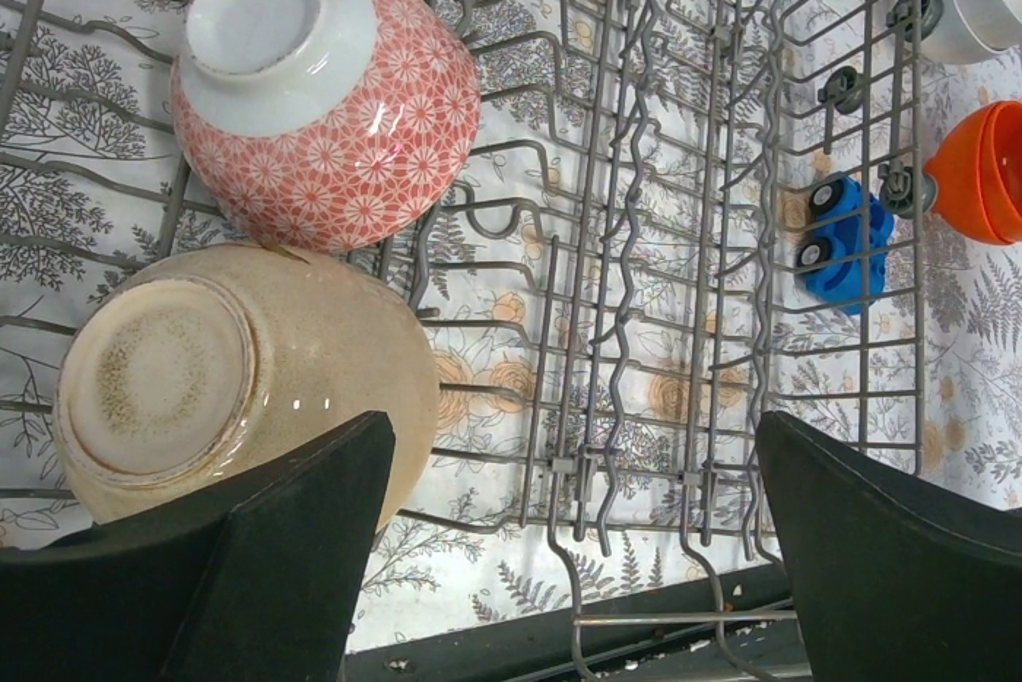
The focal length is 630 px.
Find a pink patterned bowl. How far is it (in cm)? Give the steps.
Location: (327, 91)
Opposite edges: (173, 116), (478, 116)
Size in the image = 478 - 173 = 305 px
True size ≈ 10.4 cm
Distance = focal length * true size / size in the image = 630 * 10.4 / 305 = 21.5 cm
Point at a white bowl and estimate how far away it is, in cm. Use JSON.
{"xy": [1011, 9], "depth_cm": 45.6}
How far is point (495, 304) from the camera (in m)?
0.321
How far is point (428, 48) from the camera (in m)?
0.217
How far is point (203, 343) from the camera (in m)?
0.172
